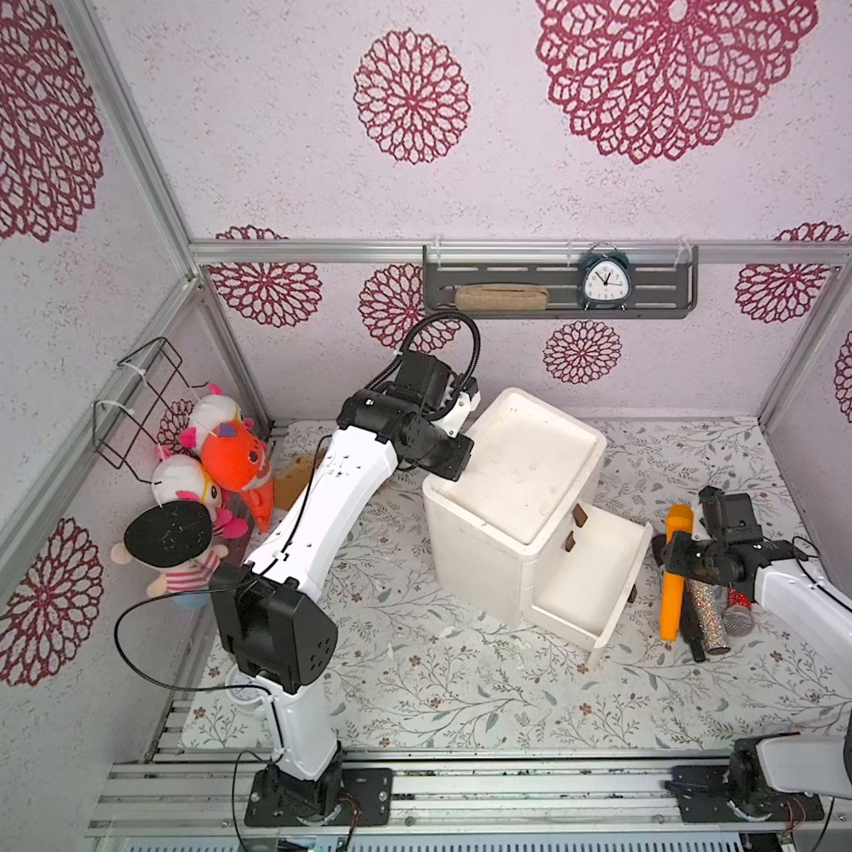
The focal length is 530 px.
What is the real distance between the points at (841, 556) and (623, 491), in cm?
43.0
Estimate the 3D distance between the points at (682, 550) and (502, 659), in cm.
34.4
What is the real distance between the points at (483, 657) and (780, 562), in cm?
49.2
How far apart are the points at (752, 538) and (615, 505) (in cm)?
40.1
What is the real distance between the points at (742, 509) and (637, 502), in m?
0.401
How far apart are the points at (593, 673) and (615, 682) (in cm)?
3.6
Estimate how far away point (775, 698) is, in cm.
84.8
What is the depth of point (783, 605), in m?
0.582
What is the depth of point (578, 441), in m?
0.875
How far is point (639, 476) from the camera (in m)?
1.145
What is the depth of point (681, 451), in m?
1.189
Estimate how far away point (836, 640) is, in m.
0.506
